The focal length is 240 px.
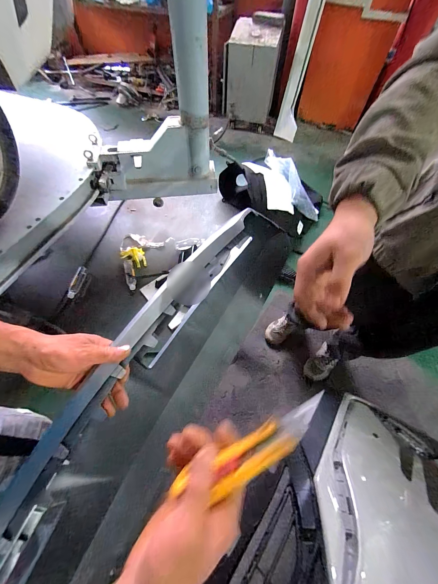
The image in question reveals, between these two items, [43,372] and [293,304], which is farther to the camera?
[293,304]

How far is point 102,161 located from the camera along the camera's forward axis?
50.86 inches

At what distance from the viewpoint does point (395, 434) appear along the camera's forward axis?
1.05m

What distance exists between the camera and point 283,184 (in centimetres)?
155.5

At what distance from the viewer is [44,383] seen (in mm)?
325

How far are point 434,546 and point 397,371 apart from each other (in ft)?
2.08

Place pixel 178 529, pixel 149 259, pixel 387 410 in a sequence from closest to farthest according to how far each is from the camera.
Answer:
pixel 178 529 < pixel 387 410 < pixel 149 259

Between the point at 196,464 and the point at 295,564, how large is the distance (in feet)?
1.65

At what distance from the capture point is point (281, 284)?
1491mm

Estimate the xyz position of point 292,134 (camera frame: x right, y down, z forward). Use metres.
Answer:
(0.716, -1.546, 2.339)

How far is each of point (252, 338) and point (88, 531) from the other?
923 millimetres

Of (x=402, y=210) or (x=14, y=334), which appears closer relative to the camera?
(x=14, y=334)

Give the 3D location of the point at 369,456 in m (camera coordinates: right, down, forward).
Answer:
(0.661, 0.724, 1.052)

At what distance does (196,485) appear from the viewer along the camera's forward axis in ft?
0.69

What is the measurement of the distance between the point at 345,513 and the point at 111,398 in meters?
0.59

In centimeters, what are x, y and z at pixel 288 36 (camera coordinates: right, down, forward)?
(55.4, -204.7, 191.5)

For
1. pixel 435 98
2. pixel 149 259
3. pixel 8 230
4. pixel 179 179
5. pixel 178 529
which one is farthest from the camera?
pixel 149 259

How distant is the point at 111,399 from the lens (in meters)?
0.34

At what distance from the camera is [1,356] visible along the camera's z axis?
0.30 metres

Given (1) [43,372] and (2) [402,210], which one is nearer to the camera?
(1) [43,372]

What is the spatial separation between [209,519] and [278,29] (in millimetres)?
2851

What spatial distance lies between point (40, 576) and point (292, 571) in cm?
46.2

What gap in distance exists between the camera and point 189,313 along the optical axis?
0.51m
